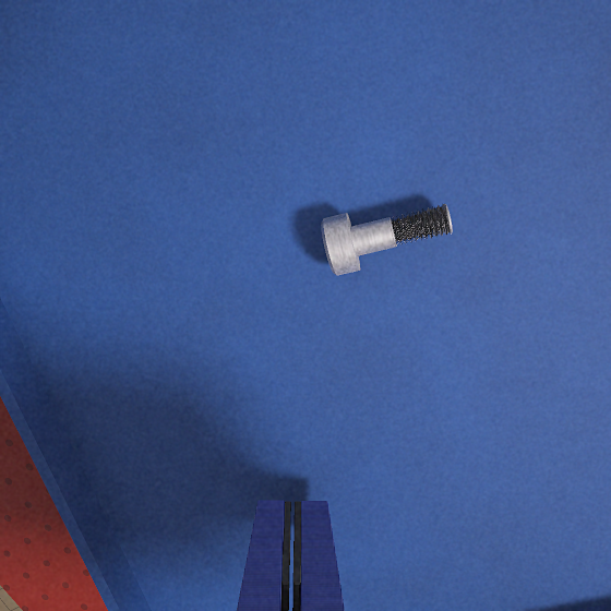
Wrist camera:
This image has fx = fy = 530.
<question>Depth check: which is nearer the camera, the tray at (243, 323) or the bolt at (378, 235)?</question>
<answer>the bolt</answer>
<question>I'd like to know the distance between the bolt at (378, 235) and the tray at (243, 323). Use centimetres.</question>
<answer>4.8 centimetres</answer>
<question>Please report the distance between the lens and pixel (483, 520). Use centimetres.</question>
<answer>16.1 centimetres</answer>
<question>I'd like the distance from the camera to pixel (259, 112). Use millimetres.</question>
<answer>140 millimetres</answer>
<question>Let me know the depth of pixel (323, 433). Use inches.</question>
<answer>6.3 inches</answer>
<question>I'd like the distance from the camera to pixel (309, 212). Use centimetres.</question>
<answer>14.4 centimetres</answer>
